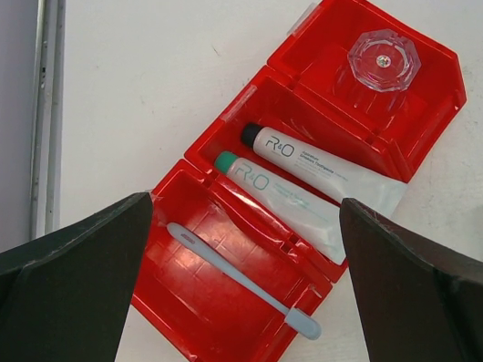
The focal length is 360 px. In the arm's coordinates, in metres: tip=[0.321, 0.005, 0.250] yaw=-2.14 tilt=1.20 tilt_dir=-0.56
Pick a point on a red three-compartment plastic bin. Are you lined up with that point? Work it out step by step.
Red three-compartment plastic bin: pixel (231, 334)
Going straight down, the gripper lands at: (261, 248)
Gap right in the image ≈ -0.029 m
Gap up in the image ≈ -0.081 m
Image right, in the arm's axes = (cos(yaw), sin(yaw)) = (cos(-2.14), sin(-2.14)) = (-0.539, -0.842)
Image up, in the arm's axes = (-sin(yaw), cos(yaw)) = (0.842, -0.539)
Move = gap right × image right + gap up × image up = -0.029 × (-0.539, -0.842) + (-0.081) × (0.842, -0.539) = (-0.053, 0.068) m
Target = tip + move = (0.321, 0.005) + (-0.053, 0.068) = (0.268, 0.073) m
Length of the move = √((-0.053)² + 0.068²) = 0.086 m
Lined up (within 0.02 m)? 0.086 ≥ 0.02, so no
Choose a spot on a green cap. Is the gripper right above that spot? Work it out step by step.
Green cap: pixel (226, 159)
Going straight down, the gripper lands at: (261, 248)
Gap right in the image ≈ -0.035 m
Gap up in the image ≈ 0.087 m
Image right, in the arm's axes = (cos(yaw), sin(yaw)) = (cos(-2.14), sin(-2.14)) = (-0.539, -0.842)
Image up, in the arm's axes = (-sin(yaw), cos(yaw)) = (0.842, -0.539)
Move = gap right × image right + gap up × image up = -0.035 × (-0.539, -0.842) + 0.087 × (0.842, -0.539) = (0.092, -0.017) m
Target = tip + move = (0.321, 0.005) + (0.092, -0.017) = (0.413, -0.012) m
Length of the move = √(0.092² + (-0.017)²) = 0.094 m
Lined up (within 0.02 m)? 0.094 ≥ 0.02, so no
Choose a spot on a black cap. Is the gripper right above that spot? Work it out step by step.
Black cap: pixel (252, 129)
Going straight down, the gripper lands at: (261, 248)
Gap right in the image ≈ -0.008 m
Gap up in the image ≈ 0.118 m
Image right, in the arm's axes = (cos(yaw), sin(yaw)) = (cos(-2.14), sin(-2.14)) = (-0.539, -0.842)
Image up, in the arm's axes = (-sin(yaw), cos(yaw)) = (0.842, -0.539)
Move = gap right × image right + gap up × image up = -0.008 × (-0.539, -0.842) + 0.118 × (0.842, -0.539) = (0.104, -0.057) m
Target = tip + move = (0.321, 0.005) + (0.104, -0.057) = (0.425, -0.052) m
Length of the move = √(0.104² + (-0.057)²) = 0.119 m
Lined up (within 0.02 m)? 0.119 ≥ 0.02, so no
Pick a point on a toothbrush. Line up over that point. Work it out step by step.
Toothbrush: pixel (295, 317)
Going straight down, the gripper lands at: (261, 248)
Gap right in the image ≈ 0.030 m
Gap up in the image ≈ -0.060 m
Image right, in the arm's axes = (cos(yaw), sin(yaw)) = (cos(-2.14), sin(-2.14)) = (-0.539, -0.842)
Image up, in the arm's axes = (-sin(yaw), cos(yaw)) = (0.842, -0.539)
Move = gap right × image right + gap up × image up = 0.030 × (-0.539, -0.842) + (-0.060) × (0.842, -0.539) = (-0.067, 0.007) m
Target = tip + move = (0.321, 0.005) + (-0.067, 0.007) = (0.254, 0.012) m
Length of the move = √((-0.067)² + 0.007²) = 0.067 m
Lined up to begin with (within 0.02 m)? 0.067 ≥ 0.02, so no
